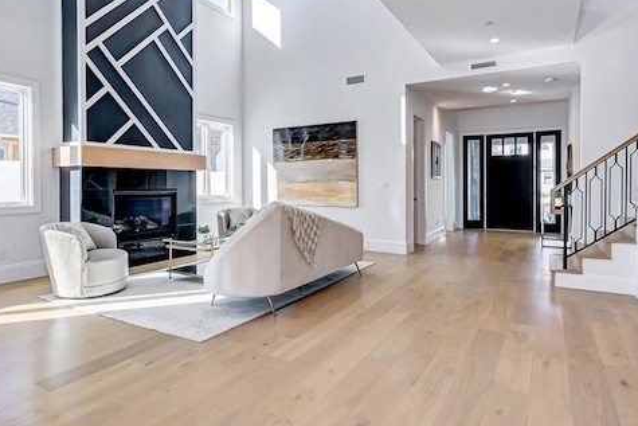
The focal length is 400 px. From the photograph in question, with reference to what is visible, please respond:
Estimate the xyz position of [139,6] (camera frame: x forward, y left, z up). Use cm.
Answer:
(535, 251, 289)

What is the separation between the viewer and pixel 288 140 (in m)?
7.49

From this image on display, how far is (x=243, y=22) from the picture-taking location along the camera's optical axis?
26.1 ft

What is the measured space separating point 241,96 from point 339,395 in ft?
22.5

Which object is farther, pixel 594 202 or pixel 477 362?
pixel 594 202

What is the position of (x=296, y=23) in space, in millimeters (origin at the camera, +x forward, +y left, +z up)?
(7290, 437, 3544)

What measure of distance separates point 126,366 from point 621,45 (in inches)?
255

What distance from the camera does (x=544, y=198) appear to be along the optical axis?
28.7 ft

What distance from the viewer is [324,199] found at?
723cm

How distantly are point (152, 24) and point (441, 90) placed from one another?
477 centimetres

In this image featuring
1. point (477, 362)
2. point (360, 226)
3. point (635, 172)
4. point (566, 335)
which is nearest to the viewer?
point (477, 362)

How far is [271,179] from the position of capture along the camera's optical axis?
7739 mm

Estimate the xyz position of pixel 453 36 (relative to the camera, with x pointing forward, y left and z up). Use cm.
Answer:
(497, -167, 221)

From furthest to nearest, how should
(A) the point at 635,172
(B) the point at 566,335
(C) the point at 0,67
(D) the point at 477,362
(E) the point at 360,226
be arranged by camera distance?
(E) the point at 360,226, (A) the point at 635,172, (C) the point at 0,67, (B) the point at 566,335, (D) the point at 477,362

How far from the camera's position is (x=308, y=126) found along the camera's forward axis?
23.9ft

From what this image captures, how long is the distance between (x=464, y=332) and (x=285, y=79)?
19.0 feet

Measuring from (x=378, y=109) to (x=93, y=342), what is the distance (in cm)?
528

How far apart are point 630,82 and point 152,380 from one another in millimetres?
6231

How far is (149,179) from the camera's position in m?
5.74

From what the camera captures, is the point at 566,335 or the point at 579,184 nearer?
the point at 566,335

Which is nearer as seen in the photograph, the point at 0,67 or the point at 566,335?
the point at 566,335

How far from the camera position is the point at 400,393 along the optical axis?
7.52 ft

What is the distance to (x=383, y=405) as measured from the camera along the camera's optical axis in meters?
2.17
